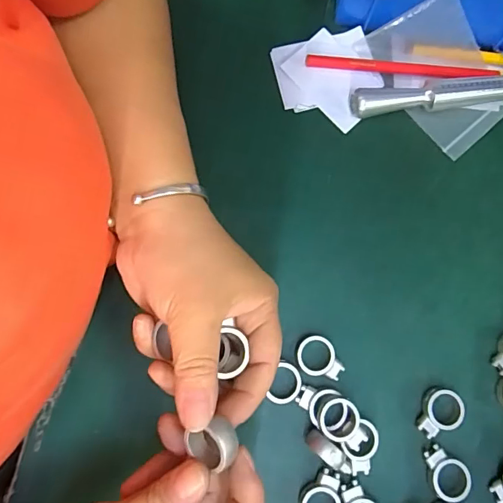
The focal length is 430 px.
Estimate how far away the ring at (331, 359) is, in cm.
29.0
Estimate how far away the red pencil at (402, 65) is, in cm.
34.4
